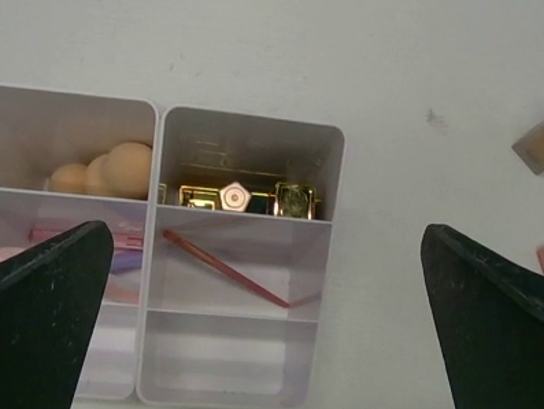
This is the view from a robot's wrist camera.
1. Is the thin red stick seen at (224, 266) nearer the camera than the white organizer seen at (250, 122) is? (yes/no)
No.
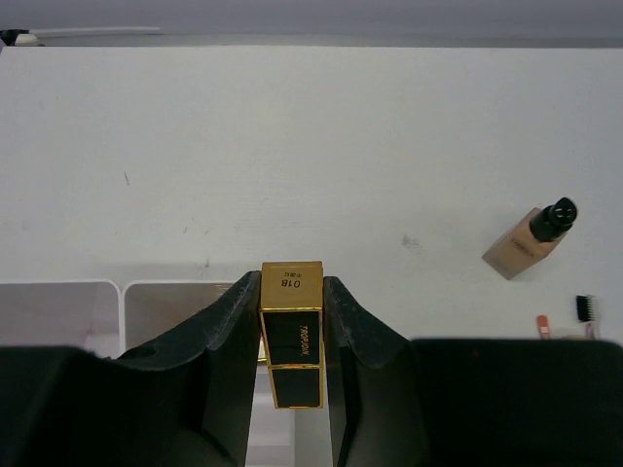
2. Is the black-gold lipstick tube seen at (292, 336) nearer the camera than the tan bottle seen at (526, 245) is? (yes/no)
Yes.
